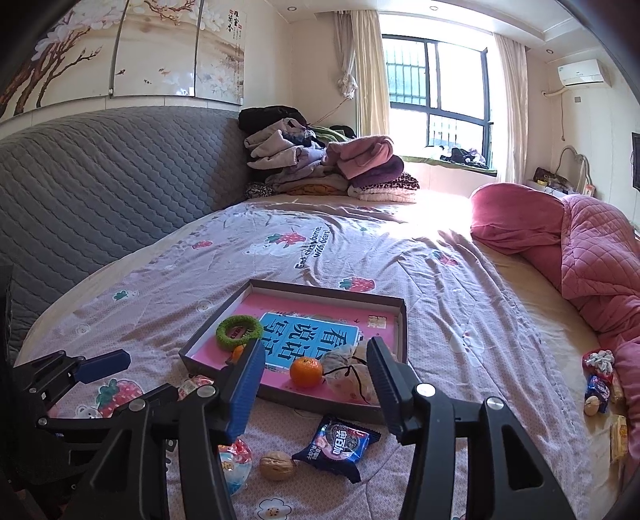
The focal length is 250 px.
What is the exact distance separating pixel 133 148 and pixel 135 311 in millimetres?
679

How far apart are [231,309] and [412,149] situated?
317.3cm

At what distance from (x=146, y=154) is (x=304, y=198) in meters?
0.794

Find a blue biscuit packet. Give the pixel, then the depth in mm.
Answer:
(336,444), 201 mm

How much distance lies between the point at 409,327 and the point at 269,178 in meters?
1.259

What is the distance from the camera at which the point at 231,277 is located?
0.538m

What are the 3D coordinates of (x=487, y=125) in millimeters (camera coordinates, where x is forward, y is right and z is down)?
(2279, 2359, -2150)

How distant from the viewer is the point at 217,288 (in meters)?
0.499

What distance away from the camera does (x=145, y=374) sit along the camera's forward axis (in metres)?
0.286

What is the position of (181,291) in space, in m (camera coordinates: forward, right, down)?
(0.489, -0.305, 0.025)

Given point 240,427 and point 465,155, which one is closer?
point 240,427

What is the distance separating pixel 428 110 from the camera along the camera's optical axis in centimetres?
251.8

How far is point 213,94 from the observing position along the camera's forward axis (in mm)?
1192

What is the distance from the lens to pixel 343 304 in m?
0.444

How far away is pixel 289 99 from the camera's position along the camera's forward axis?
224.2 cm

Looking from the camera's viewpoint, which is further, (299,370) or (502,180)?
(502,180)

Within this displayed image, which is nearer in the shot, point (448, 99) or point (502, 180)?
point (502, 180)

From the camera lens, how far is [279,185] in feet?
4.431

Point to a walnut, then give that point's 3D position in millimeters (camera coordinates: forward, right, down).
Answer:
(277,465), at (179, -37, 173)
